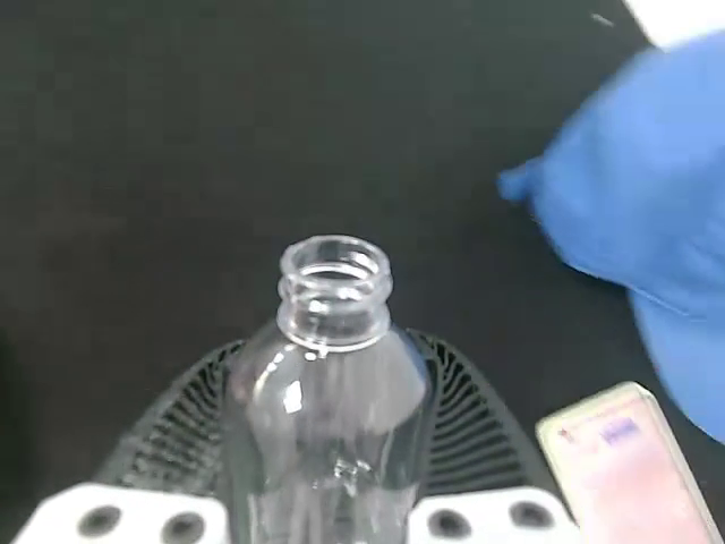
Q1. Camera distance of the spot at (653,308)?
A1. 32.6 cm

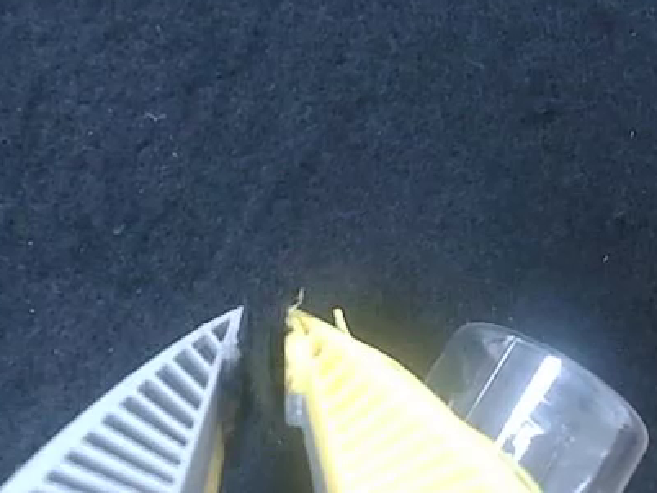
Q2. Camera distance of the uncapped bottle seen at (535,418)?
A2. 13.3 cm

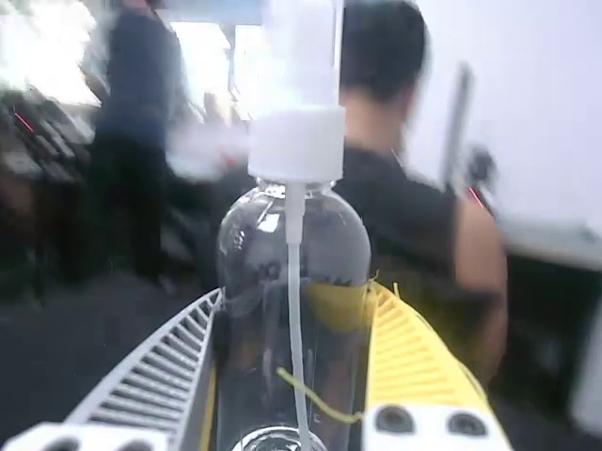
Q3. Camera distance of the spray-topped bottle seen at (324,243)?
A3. 10.0 cm

